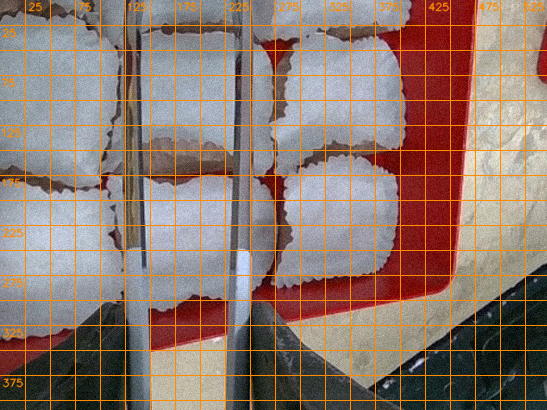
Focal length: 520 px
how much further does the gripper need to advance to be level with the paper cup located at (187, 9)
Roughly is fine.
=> 6 in
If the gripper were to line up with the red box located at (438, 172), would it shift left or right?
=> Right
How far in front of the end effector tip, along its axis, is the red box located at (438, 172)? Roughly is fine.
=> 5 in
